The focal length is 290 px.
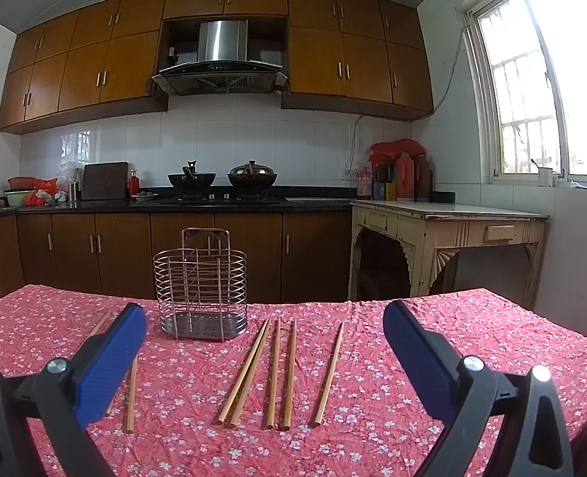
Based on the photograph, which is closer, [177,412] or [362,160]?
[177,412]

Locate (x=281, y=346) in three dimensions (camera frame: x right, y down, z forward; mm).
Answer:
(-16, 166, 417)

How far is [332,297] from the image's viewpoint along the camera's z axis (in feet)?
5.593

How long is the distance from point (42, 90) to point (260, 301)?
2294 millimetres

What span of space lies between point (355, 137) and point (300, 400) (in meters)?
2.127

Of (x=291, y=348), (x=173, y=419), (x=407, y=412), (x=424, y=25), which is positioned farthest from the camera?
(x=424, y=25)

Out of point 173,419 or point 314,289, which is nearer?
point 173,419

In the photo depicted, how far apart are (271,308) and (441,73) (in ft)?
6.725

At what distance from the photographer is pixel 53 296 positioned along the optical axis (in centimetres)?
46.0

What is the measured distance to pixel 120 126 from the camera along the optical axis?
182.0 centimetres

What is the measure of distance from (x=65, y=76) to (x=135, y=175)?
1.026m

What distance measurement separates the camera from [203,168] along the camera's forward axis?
6.495 ft

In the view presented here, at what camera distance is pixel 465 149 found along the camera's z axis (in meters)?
1.539

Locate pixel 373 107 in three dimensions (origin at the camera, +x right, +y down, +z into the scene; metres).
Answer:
(0.601, -0.941, 1.859)

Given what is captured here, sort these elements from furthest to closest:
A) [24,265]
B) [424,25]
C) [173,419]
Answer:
[424,25] > [24,265] > [173,419]

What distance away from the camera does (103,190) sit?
5.900ft

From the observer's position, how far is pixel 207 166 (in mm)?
1983

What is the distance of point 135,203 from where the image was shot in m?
1.586

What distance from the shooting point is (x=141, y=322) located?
4.01 inches

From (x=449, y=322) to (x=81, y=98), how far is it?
7.531ft

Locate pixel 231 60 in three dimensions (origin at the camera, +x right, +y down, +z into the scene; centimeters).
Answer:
(-35.6, -107.7, 145.7)

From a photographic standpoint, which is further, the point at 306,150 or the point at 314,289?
the point at 306,150

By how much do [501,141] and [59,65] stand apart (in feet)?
10.347
